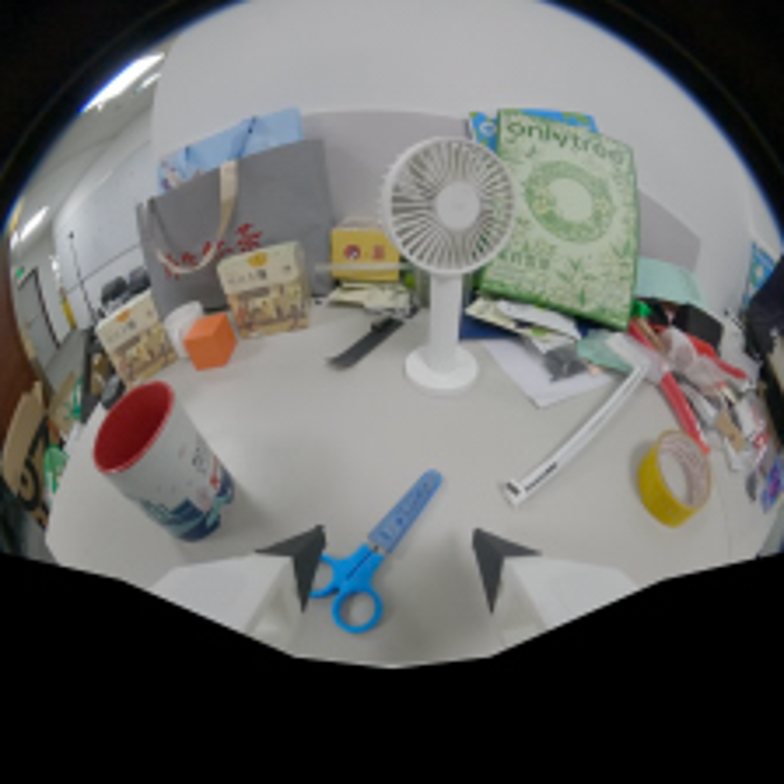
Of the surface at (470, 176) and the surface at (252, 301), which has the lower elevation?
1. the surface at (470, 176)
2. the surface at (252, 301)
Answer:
2. the surface at (252, 301)
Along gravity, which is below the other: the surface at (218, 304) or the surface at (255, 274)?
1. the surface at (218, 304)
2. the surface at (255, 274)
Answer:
1. the surface at (218, 304)
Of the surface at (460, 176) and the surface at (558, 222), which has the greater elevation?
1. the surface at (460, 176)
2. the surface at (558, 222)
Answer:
1. the surface at (460, 176)
